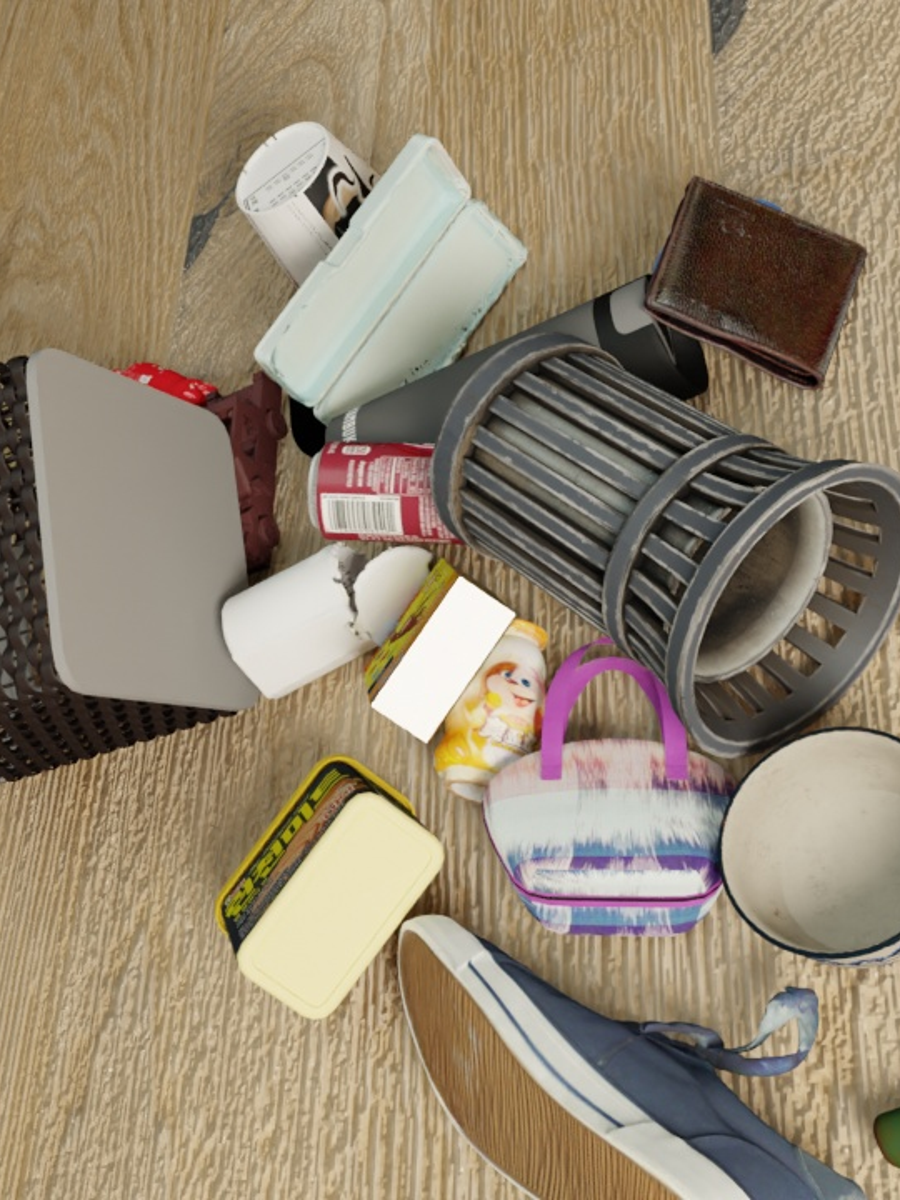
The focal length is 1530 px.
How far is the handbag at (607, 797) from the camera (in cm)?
84.0
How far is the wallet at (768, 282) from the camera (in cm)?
92.2
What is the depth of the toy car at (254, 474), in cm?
115.7
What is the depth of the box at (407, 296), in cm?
108.1
